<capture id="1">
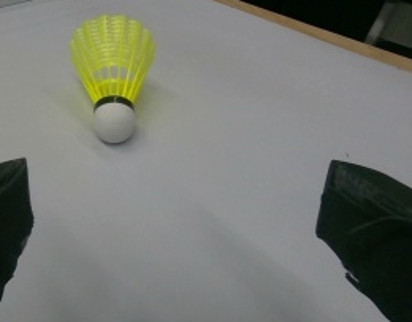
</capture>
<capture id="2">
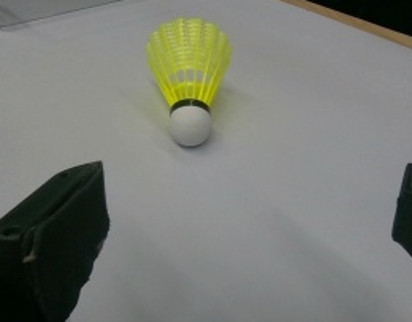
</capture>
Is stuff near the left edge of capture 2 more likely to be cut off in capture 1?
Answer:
yes
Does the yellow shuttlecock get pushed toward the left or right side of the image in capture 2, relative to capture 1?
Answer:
right
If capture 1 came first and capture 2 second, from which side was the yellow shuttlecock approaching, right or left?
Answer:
left
